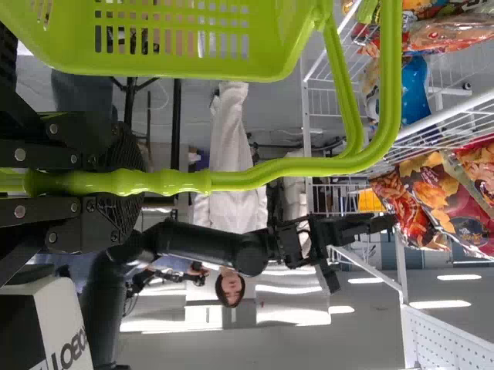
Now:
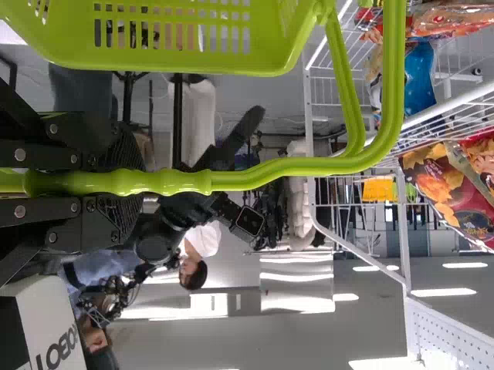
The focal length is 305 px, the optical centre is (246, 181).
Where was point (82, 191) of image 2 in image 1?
on the gripper
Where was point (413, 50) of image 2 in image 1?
[408, 64]
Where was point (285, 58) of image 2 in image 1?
moved
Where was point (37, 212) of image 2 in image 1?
on the gripper
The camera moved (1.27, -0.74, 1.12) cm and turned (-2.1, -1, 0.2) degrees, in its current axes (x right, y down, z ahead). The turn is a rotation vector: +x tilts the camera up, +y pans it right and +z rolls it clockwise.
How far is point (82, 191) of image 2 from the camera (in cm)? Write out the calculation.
Match in image 1: it moves with the camera, so can't triangulate
Estimated depth ≈ 14.3 cm
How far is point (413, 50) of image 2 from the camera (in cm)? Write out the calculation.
Match in image 1: (408, 64)
Lens distortion: small
Without the rotation = (408, 64) rotated by (2.1, 1, -0.2) degrees = (417, 49)
Parallax in x = 417 - 413 = 4 px, too small to triangulate
Estimated depth ≈ 51.7 cm
